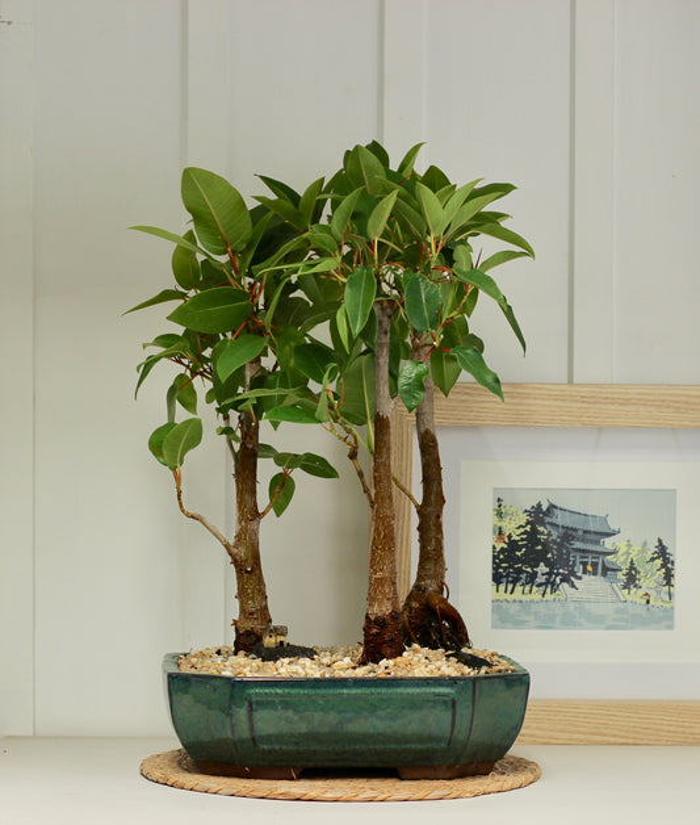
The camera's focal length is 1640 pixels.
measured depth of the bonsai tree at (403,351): 5.1 ft
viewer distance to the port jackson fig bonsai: 4.8 ft
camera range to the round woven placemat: 4.7 ft
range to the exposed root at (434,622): 5.0 ft
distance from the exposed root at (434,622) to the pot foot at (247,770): 0.7 ft
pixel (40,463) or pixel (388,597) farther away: Pixel (40,463)
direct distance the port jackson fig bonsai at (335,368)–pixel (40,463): 1.4 ft
